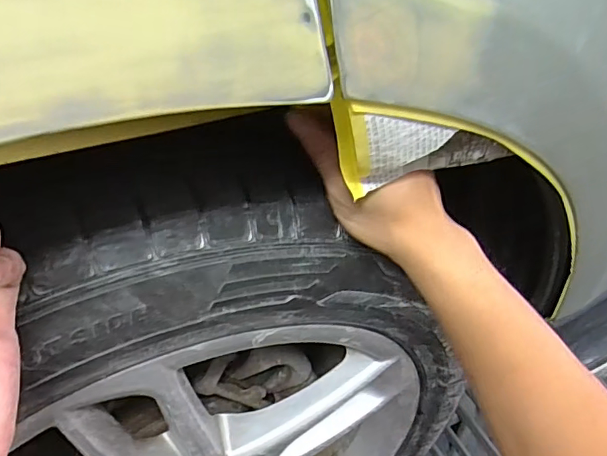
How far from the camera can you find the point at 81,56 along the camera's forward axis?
0.173 metres

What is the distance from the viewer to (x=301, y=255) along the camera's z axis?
0.342m

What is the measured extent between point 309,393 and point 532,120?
0.328 meters

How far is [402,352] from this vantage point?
0.487 metres

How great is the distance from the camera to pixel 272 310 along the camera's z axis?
35.5 centimetres

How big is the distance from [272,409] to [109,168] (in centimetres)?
28.9

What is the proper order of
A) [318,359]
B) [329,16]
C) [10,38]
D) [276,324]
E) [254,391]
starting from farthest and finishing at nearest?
[318,359] > [254,391] > [276,324] > [329,16] > [10,38]

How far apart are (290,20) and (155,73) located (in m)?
0.053

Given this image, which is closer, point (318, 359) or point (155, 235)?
point (155, 235)

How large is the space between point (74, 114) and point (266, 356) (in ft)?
1.233

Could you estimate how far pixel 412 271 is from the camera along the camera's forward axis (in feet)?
1.093

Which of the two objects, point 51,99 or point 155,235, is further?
point 155,235

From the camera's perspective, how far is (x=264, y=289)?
33.6 centimetres

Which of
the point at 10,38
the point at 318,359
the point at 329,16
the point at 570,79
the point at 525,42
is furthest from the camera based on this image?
the point at 318,359

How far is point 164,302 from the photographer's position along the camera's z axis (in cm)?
30.5

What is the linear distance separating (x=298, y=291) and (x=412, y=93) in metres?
0.163

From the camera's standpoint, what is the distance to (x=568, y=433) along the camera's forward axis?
11.34 inches

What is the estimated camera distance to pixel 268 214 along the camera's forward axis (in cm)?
32.6

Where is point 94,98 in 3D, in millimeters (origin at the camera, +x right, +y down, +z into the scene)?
(-71, -44, 183)

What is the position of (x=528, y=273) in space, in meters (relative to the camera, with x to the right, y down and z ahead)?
(0.287, 0.058, 0.629)

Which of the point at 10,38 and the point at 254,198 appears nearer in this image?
the point at 10,38

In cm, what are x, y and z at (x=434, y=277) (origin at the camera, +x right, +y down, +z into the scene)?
(8.5, 3.2, 32.4)

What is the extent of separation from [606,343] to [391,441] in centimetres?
37.7
